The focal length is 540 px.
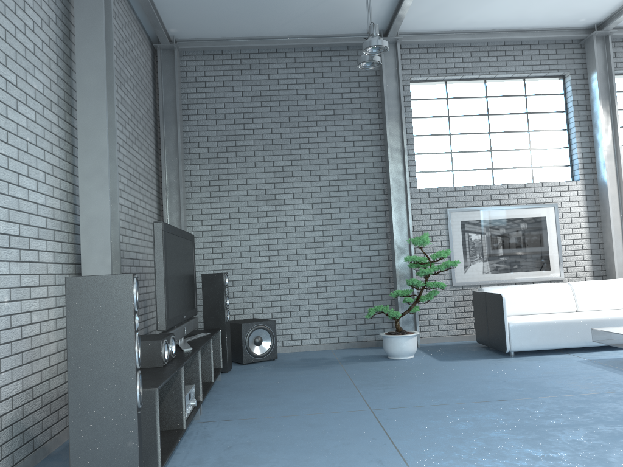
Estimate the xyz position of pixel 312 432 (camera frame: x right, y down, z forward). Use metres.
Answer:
(0.01, 1.25, 3.41)

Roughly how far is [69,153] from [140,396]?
2.33 meters

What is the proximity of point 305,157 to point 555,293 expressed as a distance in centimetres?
344

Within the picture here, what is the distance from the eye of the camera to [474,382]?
4551 millimetres

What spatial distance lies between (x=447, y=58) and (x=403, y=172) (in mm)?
1739

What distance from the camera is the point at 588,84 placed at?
7293mm

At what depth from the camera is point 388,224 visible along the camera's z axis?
6.99m

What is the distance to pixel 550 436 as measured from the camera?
3.06 meters

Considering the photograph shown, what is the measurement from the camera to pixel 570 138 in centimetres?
737

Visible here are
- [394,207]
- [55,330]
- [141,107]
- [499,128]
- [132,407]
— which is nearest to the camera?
[132,407]

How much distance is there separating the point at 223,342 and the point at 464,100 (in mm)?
4570

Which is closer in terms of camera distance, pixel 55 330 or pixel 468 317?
pixel 55 330

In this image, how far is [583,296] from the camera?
627cm

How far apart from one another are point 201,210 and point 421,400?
3.92 metres

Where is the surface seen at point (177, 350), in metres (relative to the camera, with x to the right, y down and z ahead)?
(-0.96, 0.84, 3.88)

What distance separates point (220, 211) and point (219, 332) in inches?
79.5

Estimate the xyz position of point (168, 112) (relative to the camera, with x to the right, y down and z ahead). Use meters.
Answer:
(-1.78, -1.50, 6.72)

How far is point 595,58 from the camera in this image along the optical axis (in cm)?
701

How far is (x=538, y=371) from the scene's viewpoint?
15.8 ft

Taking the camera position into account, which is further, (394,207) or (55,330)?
(394,207)

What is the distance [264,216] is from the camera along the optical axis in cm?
691

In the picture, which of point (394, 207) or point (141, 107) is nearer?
point (141, 107)

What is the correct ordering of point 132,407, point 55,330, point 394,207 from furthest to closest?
point 394,207
point 55,330
point 132,407
